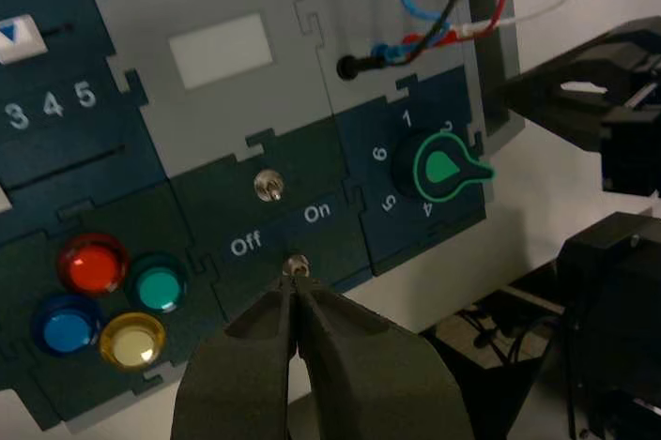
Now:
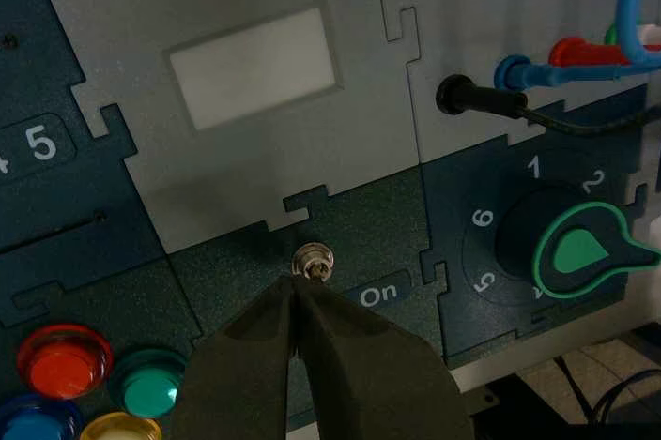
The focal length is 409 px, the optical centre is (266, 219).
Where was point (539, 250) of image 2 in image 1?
[415, 164]
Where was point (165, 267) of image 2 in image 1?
[167, 189]
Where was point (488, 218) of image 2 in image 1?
[383, 154]
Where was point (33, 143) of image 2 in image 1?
[79, 94]
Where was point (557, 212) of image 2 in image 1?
[422, 141]
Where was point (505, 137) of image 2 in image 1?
[384, 97]
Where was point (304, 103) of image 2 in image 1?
[254, 72]
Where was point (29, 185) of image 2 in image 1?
[75, 124]
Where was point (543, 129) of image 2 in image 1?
[407, 91]
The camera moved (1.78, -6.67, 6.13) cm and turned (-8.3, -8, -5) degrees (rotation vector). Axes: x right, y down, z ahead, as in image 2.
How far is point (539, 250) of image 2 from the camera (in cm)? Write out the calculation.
Match in image 1: (415, 164)
Lens distortion: small
With the camera's turn undone = (415, 164) rotated by (8.3, 8, 5) degrees = (497, 114)
Disparity in y = 114 − 250 = -136 px
Pixels from centre = 114 − 219 = -105 px
Depth = (focal length × move down − pixels from centre × move ahead) / disparity = (409 × (-6.67) − (-105) × 6.13) / (-136) = (-2728.03 − (-643.65)) / (-136) = -2084.38 / (-136) = 15.3 cm
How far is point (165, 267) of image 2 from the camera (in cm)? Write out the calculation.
Match in image 1: (167, 189)
Lens distortion: small
With the camera's turn undone = (167, 189) rotated by (8.3, 8, 5) degrees = (230, 124)
Disparity in y = 124 − 267 = -143 px
Pixels from centre = 124 − 219 = -95 px
Depth = (focal length × move down − pixels from centre × move ahead) / disparity = (409 × (-6.67) − (-95) × 6.13) / (-143) = (-2728.03 − (-582.35)) / (-143) = -2145.68 / (-143) = 15.0 cm
